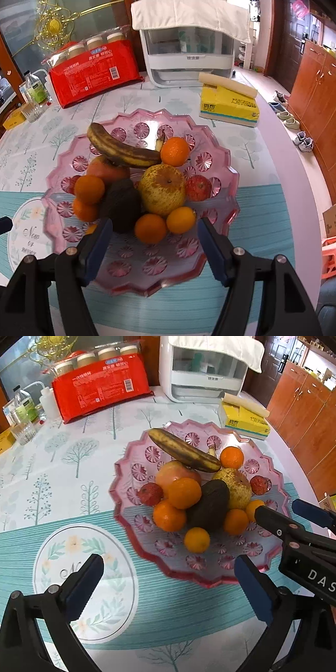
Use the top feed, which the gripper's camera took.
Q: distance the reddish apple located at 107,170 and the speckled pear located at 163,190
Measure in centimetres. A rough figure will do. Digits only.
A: 8
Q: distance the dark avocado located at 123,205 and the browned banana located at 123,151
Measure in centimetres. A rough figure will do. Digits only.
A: 7
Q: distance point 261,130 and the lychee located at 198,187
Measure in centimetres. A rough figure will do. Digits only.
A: 26
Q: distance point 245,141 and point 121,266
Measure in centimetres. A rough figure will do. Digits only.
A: 31
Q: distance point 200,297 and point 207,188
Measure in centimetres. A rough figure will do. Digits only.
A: 15
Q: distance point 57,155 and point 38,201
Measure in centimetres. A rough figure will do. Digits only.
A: 12
